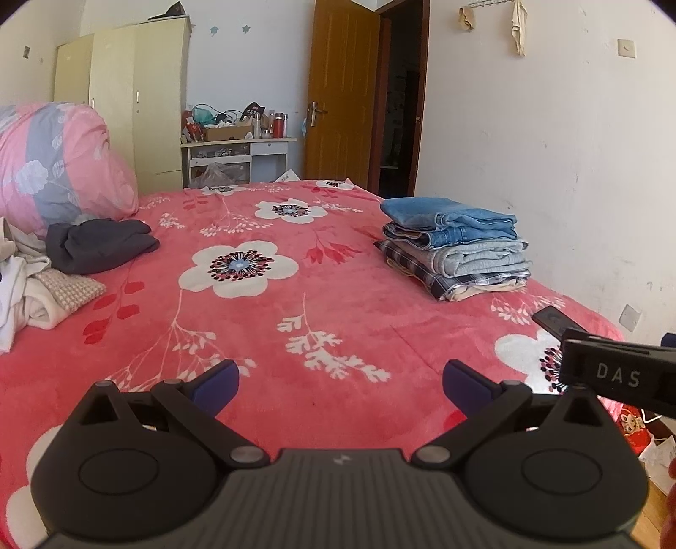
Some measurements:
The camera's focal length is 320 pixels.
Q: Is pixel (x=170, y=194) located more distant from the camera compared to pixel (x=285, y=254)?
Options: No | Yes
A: Yes
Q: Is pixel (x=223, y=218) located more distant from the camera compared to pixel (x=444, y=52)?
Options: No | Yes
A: No
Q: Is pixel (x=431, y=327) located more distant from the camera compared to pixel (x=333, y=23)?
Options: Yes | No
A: No
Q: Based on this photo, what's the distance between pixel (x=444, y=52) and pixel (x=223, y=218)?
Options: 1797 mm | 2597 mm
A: 1797 mm
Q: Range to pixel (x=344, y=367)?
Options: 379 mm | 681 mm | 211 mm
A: 379 mm
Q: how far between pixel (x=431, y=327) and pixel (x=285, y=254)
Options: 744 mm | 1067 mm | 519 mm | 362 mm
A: 362 mm
